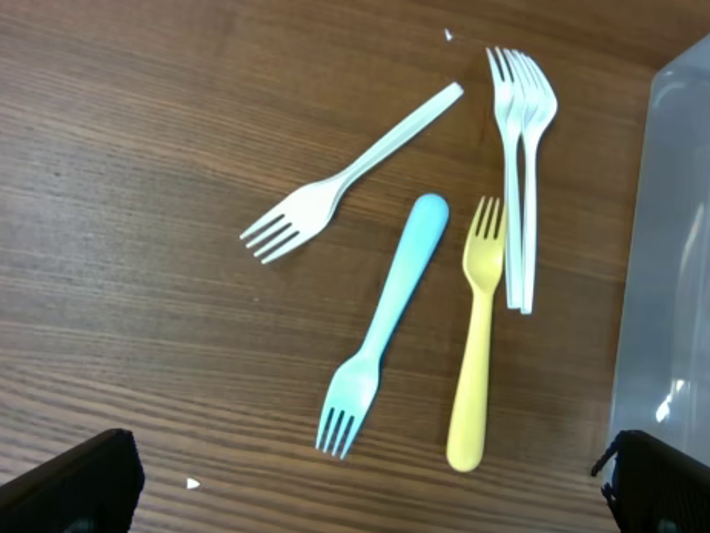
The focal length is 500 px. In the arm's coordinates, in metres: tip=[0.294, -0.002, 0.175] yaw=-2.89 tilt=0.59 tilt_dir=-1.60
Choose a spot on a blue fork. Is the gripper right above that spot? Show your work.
Blue fork: pixel (355, 378)
Where the gripper would land: (315, 373)
Offset right in the image ~ 0.022 m
Offset up in the image ~ -0.003 m
Image right, in the arm's axes = (cos(yaw), sin(yaw)) = (cos(-2.89), sin(-2.89)) = (-0.969, -0.249)
Image up, in the arm's axes = (-sin(yaw), cos(yaw)) = (0.249, -0.969)
Move = offset right * image right + offset up * image up = 0.022 * (-0.969, -0.249) + (-0.003) * (0.249, -0.969) = (-0.022, -0.003) m
Goal = tip + move = (0.294, -0.002) + (-0.022, -0.003) = (0.272, -0.005) m
Length of the move = sqrt((-0.022)**2 + (-0.003)**2) = 0.022 m
Lined up (within 0.02 m)? 0.022 >= 0.02, so no
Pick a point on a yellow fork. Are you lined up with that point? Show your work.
Yellow fork: pixel (486, 237)
Where the gripper would land: (315, 373)
Offset right in the image ~ 0.101 m
Offset up in the image ~ 0.081 m
Image right, in the arm's axes = (cos(yaw), sin(yaw)) = (cos(-2.89), sin(-2.89)) = (-0.969, -0.249)
Image up, in the arm's axes = (-sin(yaw), cos(yaw)) = (0.249, -0.969)
Move = offset right * image right + offset up * image up = 0.101 * (-0.969, -0.249) + 0.081 * (0.249, -0.969) = (-0.078, -0.104) m
Goal = tip + move = (0.294, -0.002) + (-0.078, -0.104) = (0.216, -0.106) m
Length of the move = sqrt((-0.078)**2 + (-0.104)**2) = 0.130 m
Lined up (within 0.02 m)? 0.130 >= 0.02, so no
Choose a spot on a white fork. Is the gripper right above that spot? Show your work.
White fork: pixel (294, 221)
Where the gripper would land: (315, 373)
Offset right in the image ~ -0.014 m
Offset up in the image ~ 0.084 m
Image right, in the arm's axes = (cos(yaw), sin(yaw)) = (cos(-2.89), sin(-2.89)) = (-0.969, -0.249)
Image up, in the arm's axes = (-sin(yaw), cos(yaw)) = (0.249, -0.969)
Move = offset right * image right + offset up * image up = -0.014 * (-0.969, -0.249) + 0.084 * (0.249, -0.969) = (0.034, -0.078) m
Goal = tip + move = (0.294, -0.002) + (0.034, -0.078) = (0.328, -0.080) m
Length of the move = sqrt(0.034**2 + (-0.078)**2) = 0.085 m
Lined up (within 0.02 m)? 0.085 >= 0.02, so no
